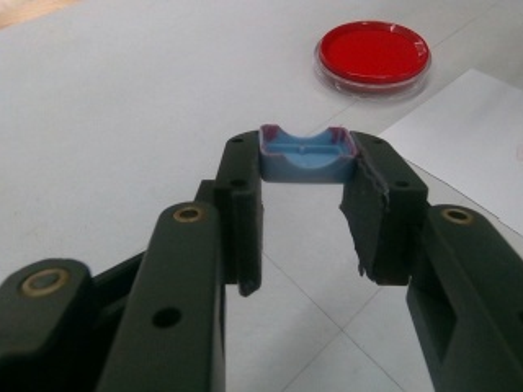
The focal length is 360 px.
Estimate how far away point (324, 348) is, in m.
0.142
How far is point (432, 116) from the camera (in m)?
0.223
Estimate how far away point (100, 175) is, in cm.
20.4
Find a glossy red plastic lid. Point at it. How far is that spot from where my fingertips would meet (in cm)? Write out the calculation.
Where the fingertips would meet: at (295, 180), depth ~ 10.8 cm
Glossy red plastic lid: at (371, 53), depth ~ 24.8 cm
Ahead = object depth - fingertip depth = 24.8 - 10.8 = 14.0 cm
Right of the fingertips ~ 6.0 cm
Down from the fingertips ~ -9.6 cm
Straight-line distance = sqrt(ahead**2 + right**2 + down**2) = sqrt(14.0**2 + 6.0**2 + (-9.6)**2) = 18.0 cm
